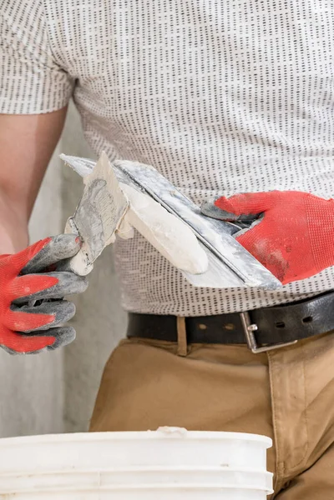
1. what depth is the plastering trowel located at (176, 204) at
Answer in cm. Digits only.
103.0
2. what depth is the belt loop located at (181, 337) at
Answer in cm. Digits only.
132.2
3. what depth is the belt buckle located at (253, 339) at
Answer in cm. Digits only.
126.5
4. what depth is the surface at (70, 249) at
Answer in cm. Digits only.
105.5
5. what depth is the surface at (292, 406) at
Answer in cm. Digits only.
125.2
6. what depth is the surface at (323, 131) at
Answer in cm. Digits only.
127.2
